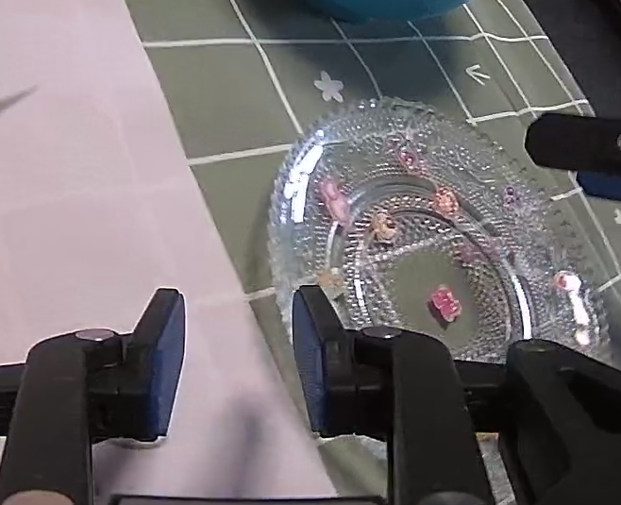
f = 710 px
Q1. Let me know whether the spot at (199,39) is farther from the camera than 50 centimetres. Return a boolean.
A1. False

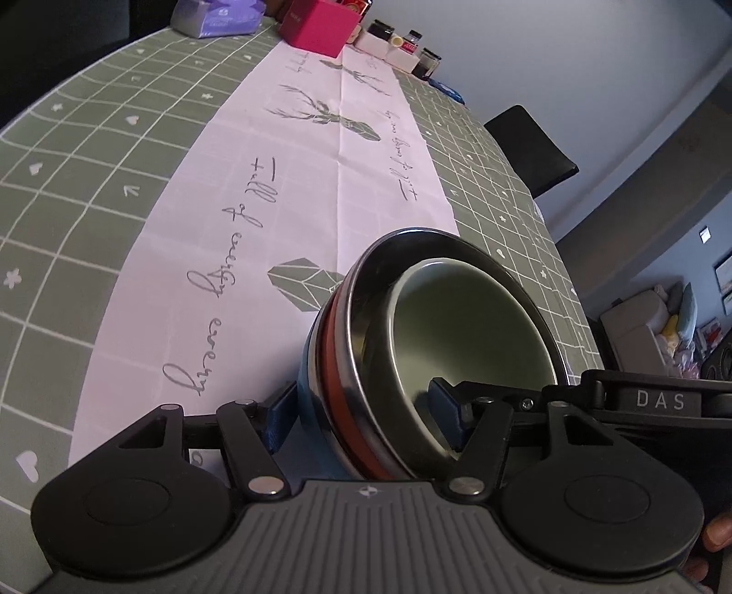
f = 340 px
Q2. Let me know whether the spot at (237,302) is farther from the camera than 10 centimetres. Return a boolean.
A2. True

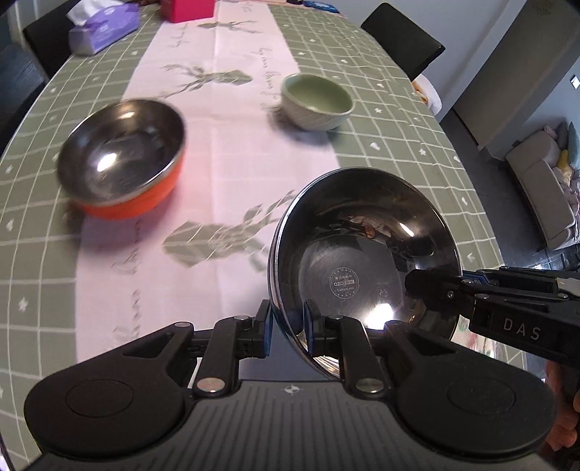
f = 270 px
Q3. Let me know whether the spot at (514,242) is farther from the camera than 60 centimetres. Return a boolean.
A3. True

